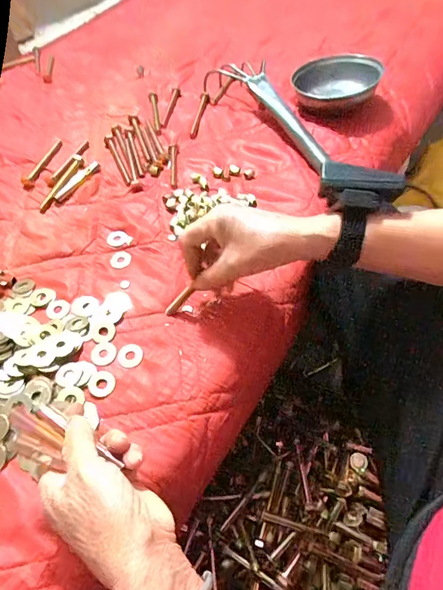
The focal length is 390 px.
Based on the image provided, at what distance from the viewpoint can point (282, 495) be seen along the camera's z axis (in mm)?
522

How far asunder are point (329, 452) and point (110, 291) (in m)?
0.392

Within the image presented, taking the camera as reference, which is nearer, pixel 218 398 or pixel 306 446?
pixel 218 398

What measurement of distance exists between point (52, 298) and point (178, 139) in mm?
322

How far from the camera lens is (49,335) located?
0.400m

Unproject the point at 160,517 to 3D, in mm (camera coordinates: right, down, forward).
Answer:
(-40, 146, 257)

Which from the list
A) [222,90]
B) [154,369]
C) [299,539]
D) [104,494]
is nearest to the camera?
[104,494]

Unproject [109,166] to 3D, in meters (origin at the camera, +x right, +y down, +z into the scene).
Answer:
(-0.164, -0.188, 0.568)

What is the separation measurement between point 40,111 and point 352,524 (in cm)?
80.4

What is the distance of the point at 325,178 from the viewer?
0.331 m

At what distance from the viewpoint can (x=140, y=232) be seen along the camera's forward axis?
1.594 feet

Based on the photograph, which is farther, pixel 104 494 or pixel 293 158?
pixel 293 158

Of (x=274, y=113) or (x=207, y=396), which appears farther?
(x=274, y=113)

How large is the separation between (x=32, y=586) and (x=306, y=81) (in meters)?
0.775

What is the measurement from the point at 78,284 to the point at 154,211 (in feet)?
0.456

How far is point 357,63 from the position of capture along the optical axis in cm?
63.6

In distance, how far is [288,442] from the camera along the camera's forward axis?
593 millimetres

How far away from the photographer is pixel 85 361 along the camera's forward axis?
0.388 meters

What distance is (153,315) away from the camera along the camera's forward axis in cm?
42.3

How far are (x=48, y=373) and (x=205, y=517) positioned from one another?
0.315 m

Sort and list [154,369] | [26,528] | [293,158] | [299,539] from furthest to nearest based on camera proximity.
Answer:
[293,158] > [299,539] > [154,369] > [26,528]

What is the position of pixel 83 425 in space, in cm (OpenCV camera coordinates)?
(-10.2, 9.7, 28.9)

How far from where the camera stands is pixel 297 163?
551 mm
